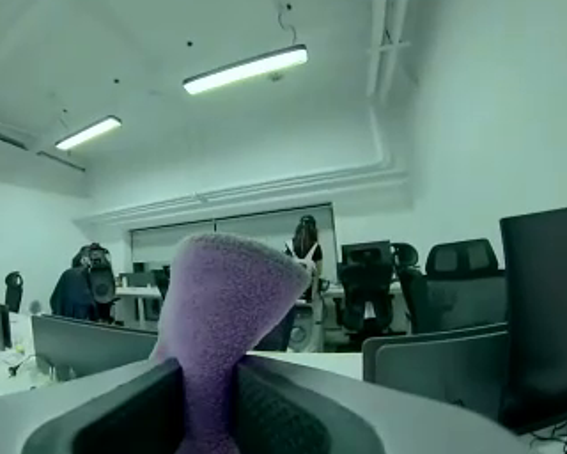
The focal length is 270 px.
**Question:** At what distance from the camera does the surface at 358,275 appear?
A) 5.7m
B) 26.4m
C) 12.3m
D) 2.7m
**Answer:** D) 2.7m

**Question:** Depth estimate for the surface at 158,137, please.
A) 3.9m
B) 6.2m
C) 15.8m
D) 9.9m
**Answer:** A) 3.9m

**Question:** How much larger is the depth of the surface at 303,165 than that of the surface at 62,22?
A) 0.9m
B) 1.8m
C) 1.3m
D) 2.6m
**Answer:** B) 1.8m

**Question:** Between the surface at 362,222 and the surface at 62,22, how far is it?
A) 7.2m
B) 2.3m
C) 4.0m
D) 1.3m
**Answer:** C) 4.0m

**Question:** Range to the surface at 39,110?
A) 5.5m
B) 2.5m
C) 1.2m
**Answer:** B) 2.5m

